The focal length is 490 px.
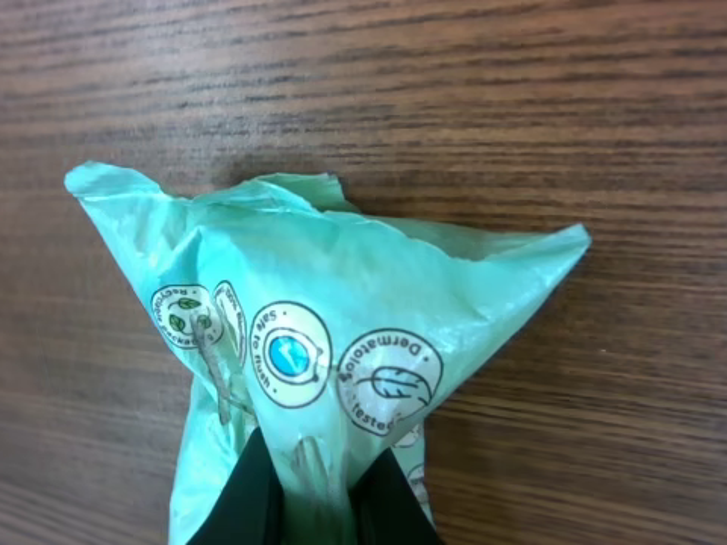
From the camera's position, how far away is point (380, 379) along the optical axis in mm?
70

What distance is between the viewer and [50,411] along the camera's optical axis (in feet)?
0.49

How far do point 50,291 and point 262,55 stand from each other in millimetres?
93

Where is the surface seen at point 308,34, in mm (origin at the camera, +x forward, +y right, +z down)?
(98, -11, -48)

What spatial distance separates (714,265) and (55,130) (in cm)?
14.8

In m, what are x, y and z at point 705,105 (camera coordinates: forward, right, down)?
(0.085, 0.056, -0.028)

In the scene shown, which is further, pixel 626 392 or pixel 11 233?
pixel 11 233

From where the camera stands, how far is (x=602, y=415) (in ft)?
0.34

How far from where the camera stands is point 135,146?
0.12 metres

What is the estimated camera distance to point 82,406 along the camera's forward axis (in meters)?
0.14

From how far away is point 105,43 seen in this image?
0.11 metres

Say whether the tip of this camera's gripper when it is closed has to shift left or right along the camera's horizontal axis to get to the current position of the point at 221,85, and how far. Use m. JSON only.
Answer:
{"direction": "left", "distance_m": 0.023}

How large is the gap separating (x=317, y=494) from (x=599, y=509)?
70 millimetres

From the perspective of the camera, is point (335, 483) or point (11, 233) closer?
point (335, 483)

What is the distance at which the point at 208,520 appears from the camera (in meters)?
0.06

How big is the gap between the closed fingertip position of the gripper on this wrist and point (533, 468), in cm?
4.9

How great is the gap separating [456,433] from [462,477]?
12 millimetres

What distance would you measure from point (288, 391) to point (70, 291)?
0.10 m

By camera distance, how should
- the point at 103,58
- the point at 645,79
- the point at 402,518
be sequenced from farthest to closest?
the point at 103,58 > the point at 645,79 > the point at 402,518

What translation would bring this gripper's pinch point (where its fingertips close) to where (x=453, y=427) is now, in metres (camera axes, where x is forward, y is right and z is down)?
(0.018, 0.028, 0.000)

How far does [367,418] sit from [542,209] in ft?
0.17

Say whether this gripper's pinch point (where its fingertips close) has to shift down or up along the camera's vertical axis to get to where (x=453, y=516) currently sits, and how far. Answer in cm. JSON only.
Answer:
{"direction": "down", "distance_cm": 2.4}

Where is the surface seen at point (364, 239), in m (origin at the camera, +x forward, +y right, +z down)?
(0.075, 0.000, -0.005)

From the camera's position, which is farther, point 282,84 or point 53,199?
point 53,199

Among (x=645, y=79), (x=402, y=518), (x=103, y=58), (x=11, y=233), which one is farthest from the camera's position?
(x=11, y=233)

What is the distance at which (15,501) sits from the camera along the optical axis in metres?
0.17

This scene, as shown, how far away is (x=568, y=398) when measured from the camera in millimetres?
104
